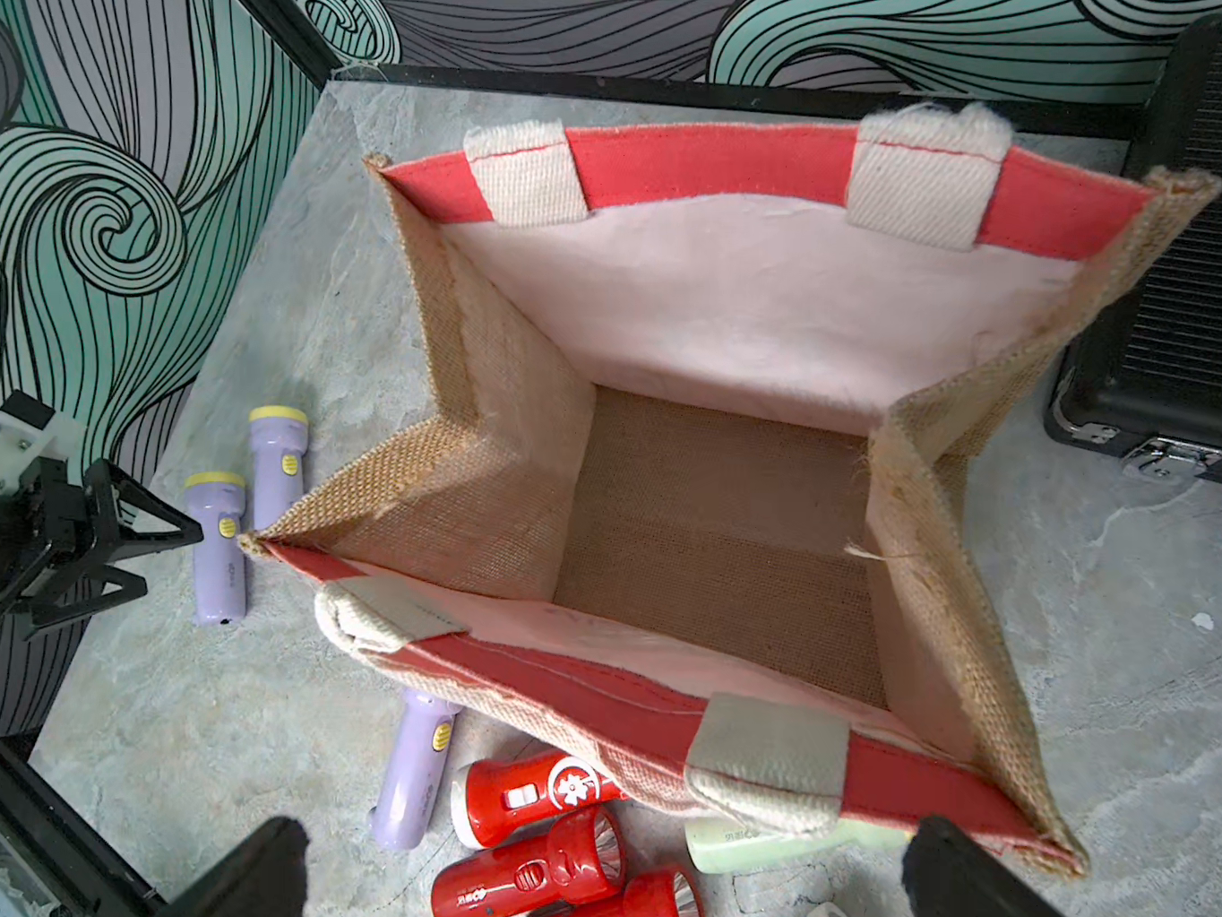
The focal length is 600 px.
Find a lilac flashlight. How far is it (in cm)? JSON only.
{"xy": [214, 497], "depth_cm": 53.4}
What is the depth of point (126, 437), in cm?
62.1
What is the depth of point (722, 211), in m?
0.220
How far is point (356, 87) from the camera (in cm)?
61.3
